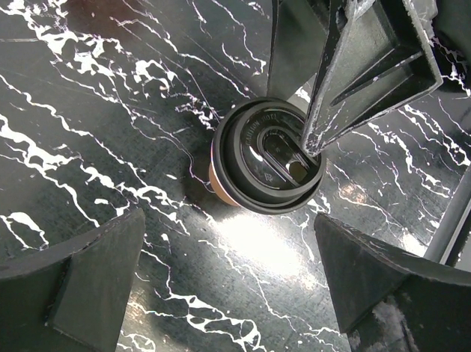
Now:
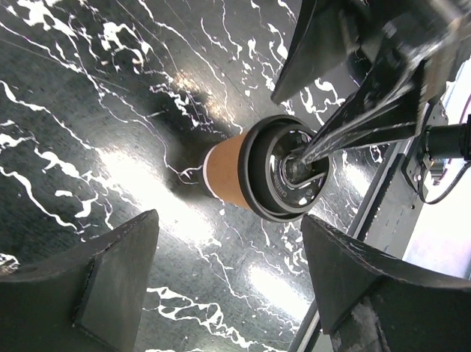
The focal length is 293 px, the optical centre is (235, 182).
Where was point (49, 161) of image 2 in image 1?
[90, 175]
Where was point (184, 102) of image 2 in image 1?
[208, 117]
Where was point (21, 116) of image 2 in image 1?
[72, 141]
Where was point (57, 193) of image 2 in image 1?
[96, 201]
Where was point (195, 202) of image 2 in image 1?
[224, 210]
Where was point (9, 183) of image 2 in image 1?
[61, 193]
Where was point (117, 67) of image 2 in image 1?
[146, 95]
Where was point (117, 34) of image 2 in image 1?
[147, 68]
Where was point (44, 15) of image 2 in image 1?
[91, 64]
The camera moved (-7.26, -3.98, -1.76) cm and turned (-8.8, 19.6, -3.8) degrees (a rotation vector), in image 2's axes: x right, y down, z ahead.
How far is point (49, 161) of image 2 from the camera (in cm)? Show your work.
In image 1: (90, 175)
Lens distortion: small
Corrected for the turn = (90, 175) rotated by (8.8, -19.6, 3.8) degrees = (-70, 103)
Shift in x = -70 - 49 = -119 px
Pixels from centre = -70 - 235 = -305 px
Depth = (focal length · move right - pixels from centre · move ahead) / shift = (293 · (-7.26) - (-305) · (-1.76)) / (-119) = (-2127.18 - 536.8) / (-119) = -2663.98 / (-119) = 22.4 cm
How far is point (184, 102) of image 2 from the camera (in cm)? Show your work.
In image 1: (208, 117)
Lens distortion: small
Corrected for the turn = (208, 117) rotated by (8.8, -19.6, 3.8) degrees = (102, 53)
Shift in x = 102 - 184 = -82 px
Pixels from centre = 102 - 235 = -133 px
Depth = (focal length · move right - pixels from centre · move ahead) / shift = (293 · (-7.26) - (-133) · (-1.76)) / (-82) = (-2127.18 - 234.08) / (-82) = -2361.26 / (-82) = 28.8 cm
